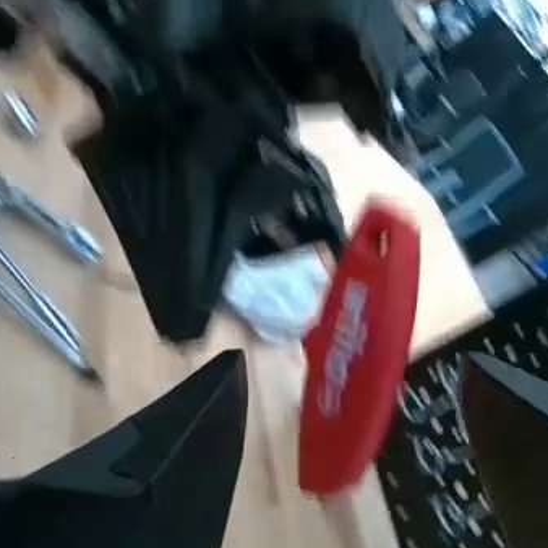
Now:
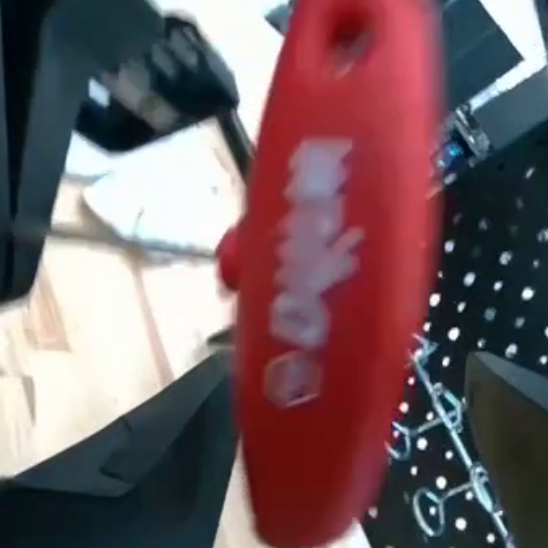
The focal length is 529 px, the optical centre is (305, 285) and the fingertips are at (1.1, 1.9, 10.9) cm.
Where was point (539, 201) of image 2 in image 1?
out of view
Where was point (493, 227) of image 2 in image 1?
out of view
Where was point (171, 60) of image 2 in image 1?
[304, 206]
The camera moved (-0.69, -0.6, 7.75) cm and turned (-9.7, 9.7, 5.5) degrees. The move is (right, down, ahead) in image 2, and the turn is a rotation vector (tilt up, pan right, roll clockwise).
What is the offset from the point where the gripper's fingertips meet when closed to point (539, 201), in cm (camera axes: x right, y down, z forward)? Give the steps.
Match in image 1: out of view, so can't triangulate
Depth by eye ≈ 31.7 cm
Right of the camera = (x - centre x) * depth / focal length = (539 - 305) * 31.7 / 529 = 14.0 cm
Down from the camera = (y - centre y) * depth / focal length = (201 - 285) * 31.7 / 529 = -5.0 cm
From the fingertips = (right, down, depth) - fingertips = (14.0, -5.0, 31.7) - (1.1, 1.9, 10.9) = (12.9, -6.9, 20.8) cm
Between the fingers? no
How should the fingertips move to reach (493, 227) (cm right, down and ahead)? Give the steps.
Match in image 1: out of view, so can't triangulate
Depth by eye ≈ 33.2 cm
Right of the camera = (x - centre x) * depth / focal length = (493 - 305) * 33.2 / 529 = 11.8 cm
Down from the camera = (y - centre y) * depth / focal length = (227 - 285) * 33.2 / 529 = -3.6 cm
From the fingertips = (right, down, depth) - fingertips = (11.8, -3.6, 33.2) - (1.1, 1.9, 10.9) = (10.7, -5.5, 22.3) cm
Between the fingers? no
